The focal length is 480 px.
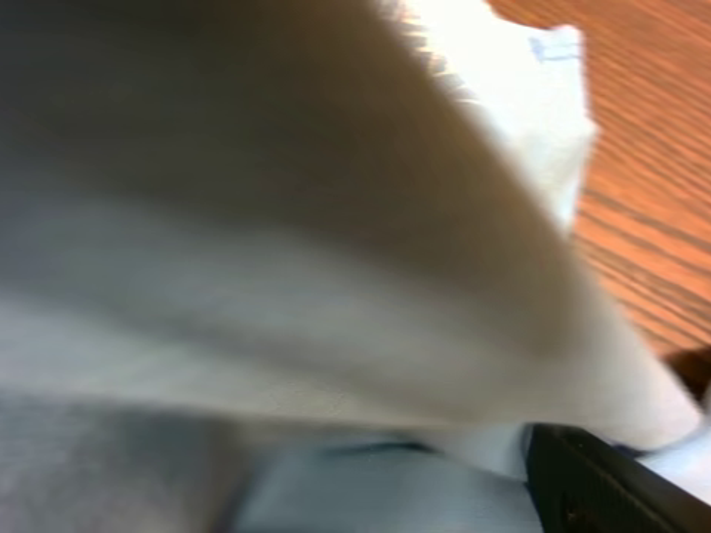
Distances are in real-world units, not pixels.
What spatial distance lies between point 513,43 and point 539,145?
52mm

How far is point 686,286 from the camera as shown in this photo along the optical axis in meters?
0.20

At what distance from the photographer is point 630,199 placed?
20.5 centimetres

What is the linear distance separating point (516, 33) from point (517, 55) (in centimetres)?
1.2

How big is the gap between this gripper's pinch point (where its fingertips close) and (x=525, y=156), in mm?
159

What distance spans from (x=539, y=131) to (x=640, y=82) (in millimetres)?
54

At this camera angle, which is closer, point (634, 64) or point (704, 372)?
point (704, 372)

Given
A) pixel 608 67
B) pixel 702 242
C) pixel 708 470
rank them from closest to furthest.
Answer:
1. pixel 708 470
2. pixel 702 242
3. pixel 608 67

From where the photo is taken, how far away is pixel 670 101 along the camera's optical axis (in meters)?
0.21

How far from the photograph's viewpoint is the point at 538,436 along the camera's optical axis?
94 millimetres

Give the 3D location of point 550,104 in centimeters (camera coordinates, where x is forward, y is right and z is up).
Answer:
(21.3, 8.6, 7.2)

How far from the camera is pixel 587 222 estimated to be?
204mm

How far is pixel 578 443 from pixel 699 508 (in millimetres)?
20

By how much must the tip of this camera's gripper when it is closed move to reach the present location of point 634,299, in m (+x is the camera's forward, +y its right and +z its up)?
(0.101, 0.115, 0.021)

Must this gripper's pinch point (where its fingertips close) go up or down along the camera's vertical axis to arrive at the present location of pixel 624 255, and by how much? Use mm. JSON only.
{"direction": "up", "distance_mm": 39}

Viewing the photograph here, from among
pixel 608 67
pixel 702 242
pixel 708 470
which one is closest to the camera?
pixel 708 470

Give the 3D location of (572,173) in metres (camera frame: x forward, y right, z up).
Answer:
(0.206, 0.092, 0.039)

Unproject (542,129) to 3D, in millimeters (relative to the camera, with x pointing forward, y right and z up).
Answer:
(210, 82, 60)

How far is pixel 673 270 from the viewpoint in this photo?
0.20 metres

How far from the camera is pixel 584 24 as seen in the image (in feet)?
0.74

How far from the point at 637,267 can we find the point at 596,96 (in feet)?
0.26

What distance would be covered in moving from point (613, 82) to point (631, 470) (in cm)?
20.1

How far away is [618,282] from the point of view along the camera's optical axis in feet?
0.65

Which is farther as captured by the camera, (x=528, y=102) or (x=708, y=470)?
(x=528, y=102)

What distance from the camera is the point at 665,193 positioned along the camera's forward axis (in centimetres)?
20.4

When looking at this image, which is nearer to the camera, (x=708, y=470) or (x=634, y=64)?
(x=708, y=470)
